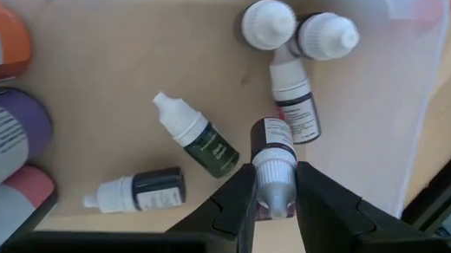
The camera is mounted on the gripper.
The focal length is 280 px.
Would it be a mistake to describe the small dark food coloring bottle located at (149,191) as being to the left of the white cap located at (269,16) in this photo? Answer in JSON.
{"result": "no"}
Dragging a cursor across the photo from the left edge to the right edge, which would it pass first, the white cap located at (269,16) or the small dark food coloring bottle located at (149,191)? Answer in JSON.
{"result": "the small dark food coloring bottle"}
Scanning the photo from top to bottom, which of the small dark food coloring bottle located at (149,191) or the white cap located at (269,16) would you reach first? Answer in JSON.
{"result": "the white cap"}
